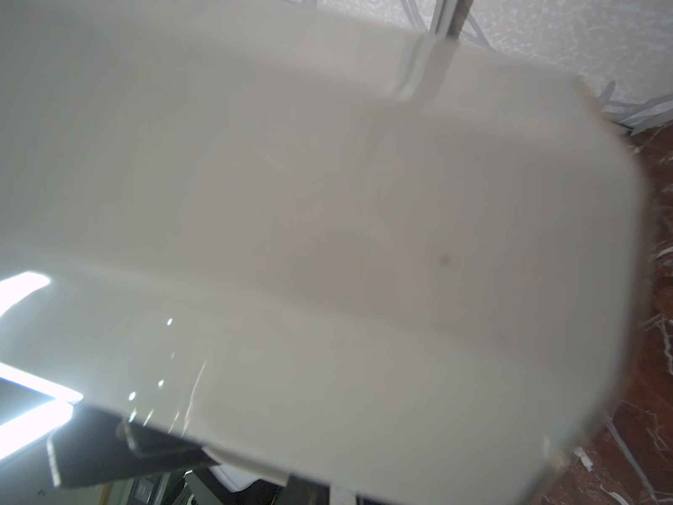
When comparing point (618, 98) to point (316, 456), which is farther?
point (618, 98)

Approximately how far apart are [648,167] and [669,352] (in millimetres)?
291

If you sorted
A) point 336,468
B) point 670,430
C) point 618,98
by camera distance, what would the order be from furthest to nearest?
point 618,98, point 670,430, point 336,468

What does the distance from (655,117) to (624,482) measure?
0.540 metres

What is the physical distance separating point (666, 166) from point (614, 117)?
179 mm

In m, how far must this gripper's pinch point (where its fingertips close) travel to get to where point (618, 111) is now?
0.734

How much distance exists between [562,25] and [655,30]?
105mm

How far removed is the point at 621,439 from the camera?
0.325 metres

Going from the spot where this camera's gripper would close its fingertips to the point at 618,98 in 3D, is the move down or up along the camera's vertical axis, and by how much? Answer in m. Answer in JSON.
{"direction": "up", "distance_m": 0.303}

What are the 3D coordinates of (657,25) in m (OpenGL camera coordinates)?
(0.415, 0.274, -0.365)

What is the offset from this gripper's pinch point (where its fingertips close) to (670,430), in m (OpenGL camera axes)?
(0.342, -0.119, -0.191)

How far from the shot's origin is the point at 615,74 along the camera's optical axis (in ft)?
1.497

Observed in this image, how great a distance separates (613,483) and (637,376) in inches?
4.65

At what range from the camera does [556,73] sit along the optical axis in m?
0.502

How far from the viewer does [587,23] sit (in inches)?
15.81

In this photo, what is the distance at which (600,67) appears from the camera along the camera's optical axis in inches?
17.92

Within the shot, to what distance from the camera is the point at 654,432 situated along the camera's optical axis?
0.298 m

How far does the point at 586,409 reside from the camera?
0.069 metres

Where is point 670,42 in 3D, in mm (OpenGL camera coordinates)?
(446, 262, -377)

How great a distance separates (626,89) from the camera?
0.473 metres

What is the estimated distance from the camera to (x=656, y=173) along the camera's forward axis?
42.7 centimetres

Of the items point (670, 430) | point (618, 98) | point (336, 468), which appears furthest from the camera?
point (618, 98)

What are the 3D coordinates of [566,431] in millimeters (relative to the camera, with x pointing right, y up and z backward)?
(55, -40, -66)

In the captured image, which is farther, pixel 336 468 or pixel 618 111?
pixel 618 111

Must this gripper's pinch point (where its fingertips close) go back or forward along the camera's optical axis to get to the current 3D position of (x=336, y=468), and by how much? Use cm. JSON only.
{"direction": "back", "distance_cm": 3.4}

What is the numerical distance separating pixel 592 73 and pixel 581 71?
16mm

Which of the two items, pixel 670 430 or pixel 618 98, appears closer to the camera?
pixel 670 430
